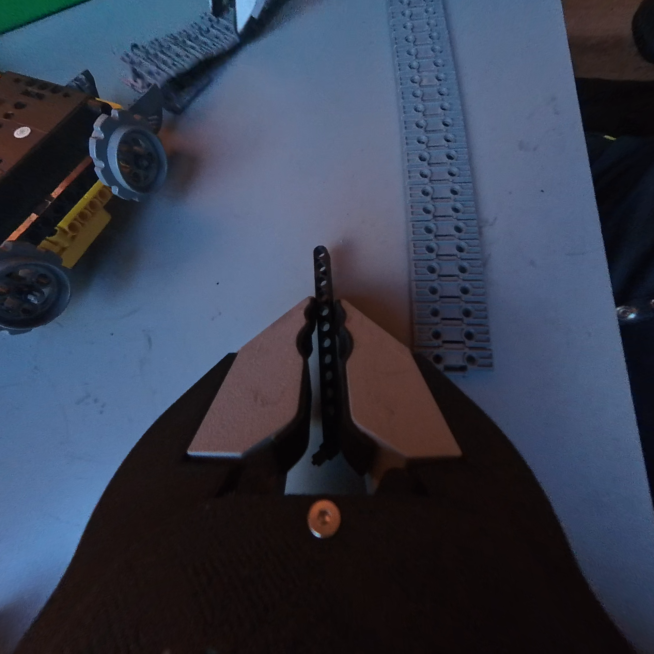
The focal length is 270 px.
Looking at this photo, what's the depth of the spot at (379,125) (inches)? Depth: 7.1 in.
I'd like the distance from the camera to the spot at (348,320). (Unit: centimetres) Looks like 11.2 cm.
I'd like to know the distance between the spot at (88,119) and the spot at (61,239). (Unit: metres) They're about 0.063 m apart.
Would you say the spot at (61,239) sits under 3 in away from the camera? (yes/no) no
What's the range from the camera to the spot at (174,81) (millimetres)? It's 193 mm away.
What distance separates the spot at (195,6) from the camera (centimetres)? It's roughly 22.0 cm from the lens.
